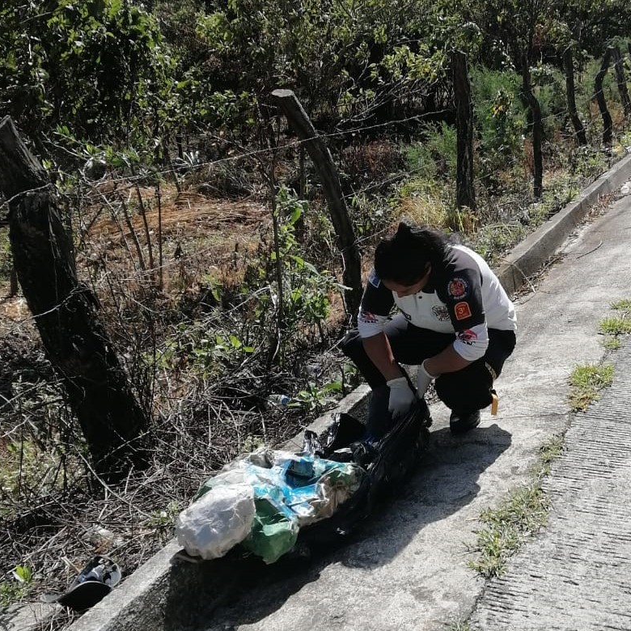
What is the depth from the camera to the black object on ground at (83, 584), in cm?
309.4
